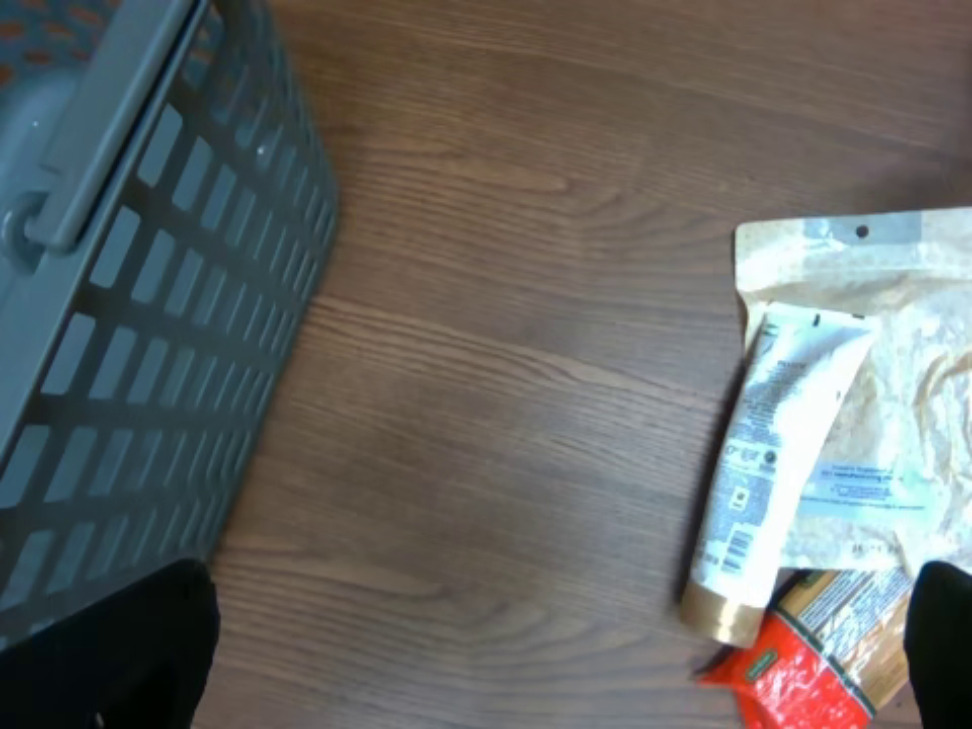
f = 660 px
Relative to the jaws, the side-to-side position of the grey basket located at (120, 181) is 4.8 inches to the left.
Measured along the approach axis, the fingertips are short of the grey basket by 4.6 inches.
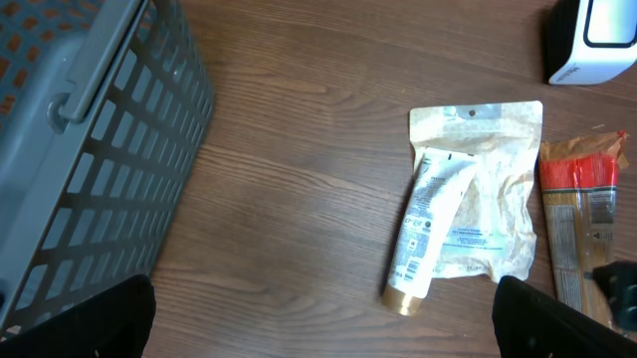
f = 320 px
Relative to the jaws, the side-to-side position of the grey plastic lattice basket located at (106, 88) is 5.0 inches to the left.
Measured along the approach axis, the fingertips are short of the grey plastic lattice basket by 4.9 inches.
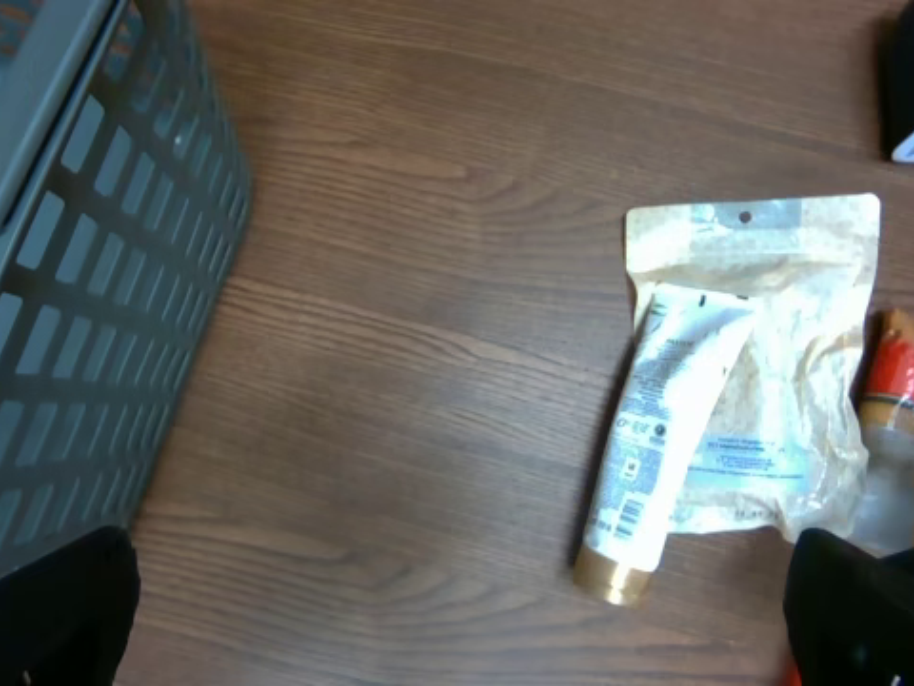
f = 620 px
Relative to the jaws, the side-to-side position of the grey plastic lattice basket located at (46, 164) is 5.0 inches to the left.
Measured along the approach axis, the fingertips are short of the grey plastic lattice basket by 4.9 inches.
